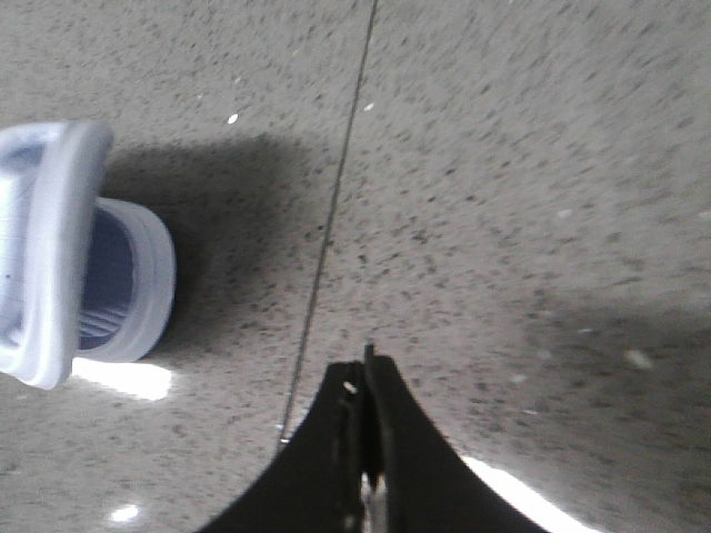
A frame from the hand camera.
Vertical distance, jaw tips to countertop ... 3.6 inches
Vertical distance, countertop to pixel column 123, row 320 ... 1.0 inches
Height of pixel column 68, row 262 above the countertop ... 3.5 inches
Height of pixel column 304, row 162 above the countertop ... 0.0 inches
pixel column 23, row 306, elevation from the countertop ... 3.3 inches
